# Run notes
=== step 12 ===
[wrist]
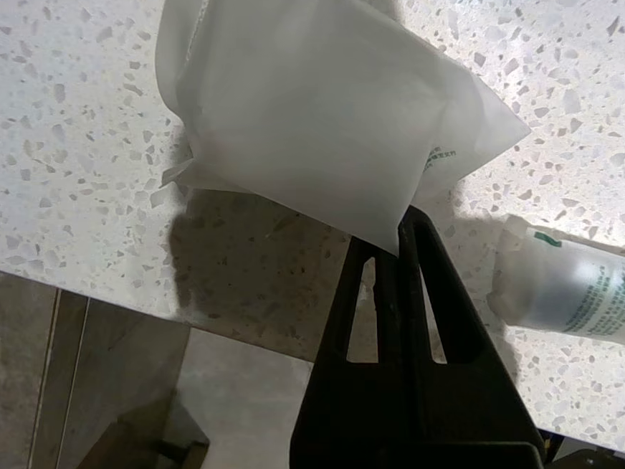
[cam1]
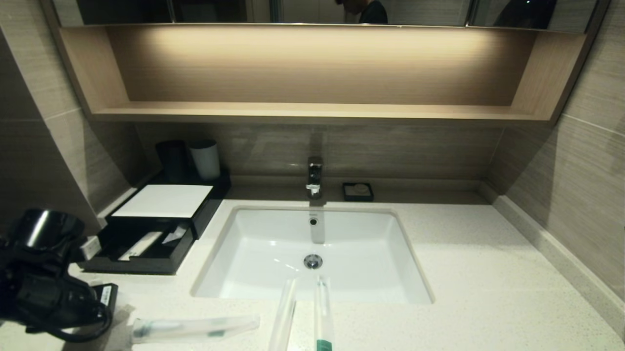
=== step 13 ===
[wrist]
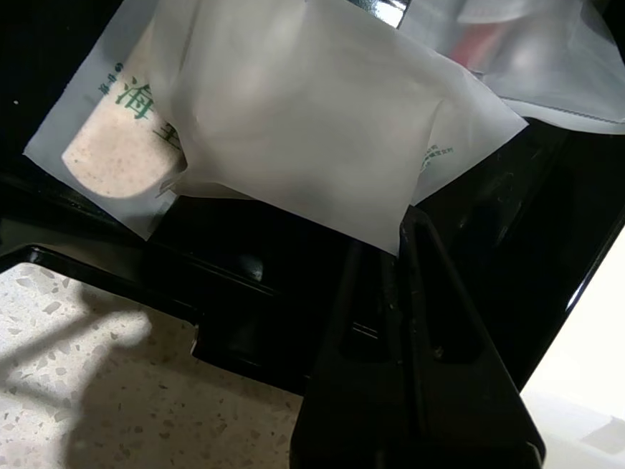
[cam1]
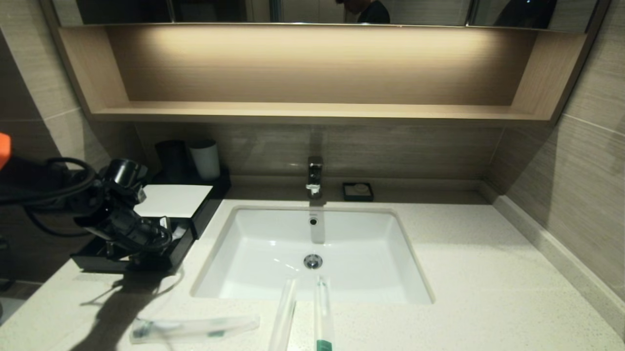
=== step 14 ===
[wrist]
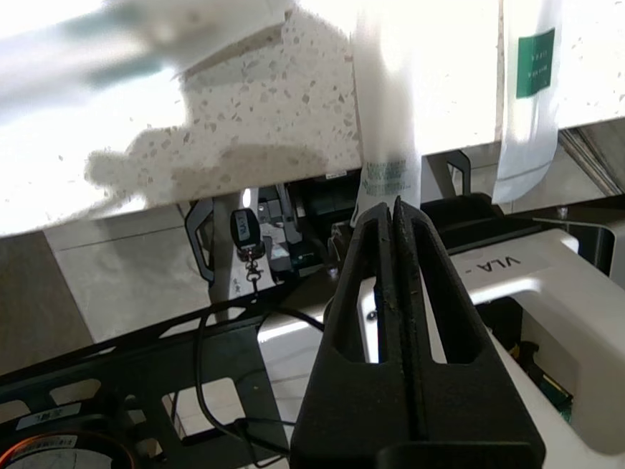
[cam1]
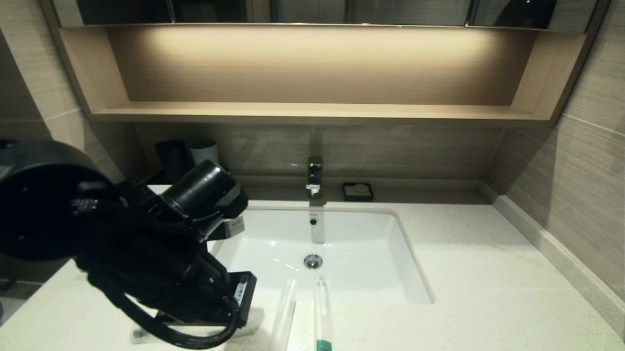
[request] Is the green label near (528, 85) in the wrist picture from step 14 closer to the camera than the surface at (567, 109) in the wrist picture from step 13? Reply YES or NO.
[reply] NO
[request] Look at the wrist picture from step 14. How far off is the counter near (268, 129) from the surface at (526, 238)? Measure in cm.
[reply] 27.4
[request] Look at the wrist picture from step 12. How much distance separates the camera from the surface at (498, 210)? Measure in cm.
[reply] 15.1
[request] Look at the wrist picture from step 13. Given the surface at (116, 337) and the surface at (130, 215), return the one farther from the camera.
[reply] surface at (116, 337)
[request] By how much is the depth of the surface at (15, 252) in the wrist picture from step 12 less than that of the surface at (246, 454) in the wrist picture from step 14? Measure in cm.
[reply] 23.5
